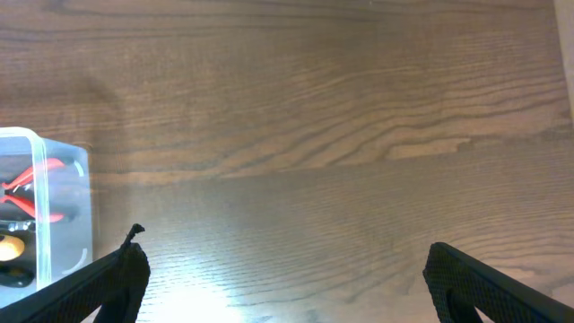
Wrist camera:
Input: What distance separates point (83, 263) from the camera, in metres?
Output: 0.356 metres.
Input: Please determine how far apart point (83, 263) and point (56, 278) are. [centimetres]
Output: 7.5 centimetres.
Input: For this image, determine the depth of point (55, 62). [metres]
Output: 0.372 metres.
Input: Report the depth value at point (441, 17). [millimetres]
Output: 406 millimetres.
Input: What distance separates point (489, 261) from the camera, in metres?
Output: 0.391 metres.
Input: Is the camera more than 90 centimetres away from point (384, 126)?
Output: No.
